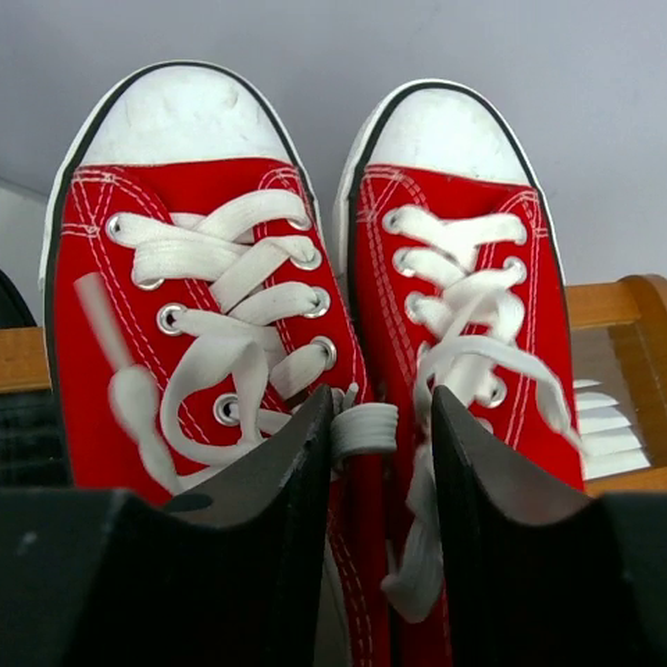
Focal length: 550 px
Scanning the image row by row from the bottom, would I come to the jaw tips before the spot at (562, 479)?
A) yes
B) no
B) no

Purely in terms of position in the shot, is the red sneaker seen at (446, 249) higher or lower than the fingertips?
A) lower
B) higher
B) higher

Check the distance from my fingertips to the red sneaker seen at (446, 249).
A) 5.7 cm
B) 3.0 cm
A) 5.7 cm

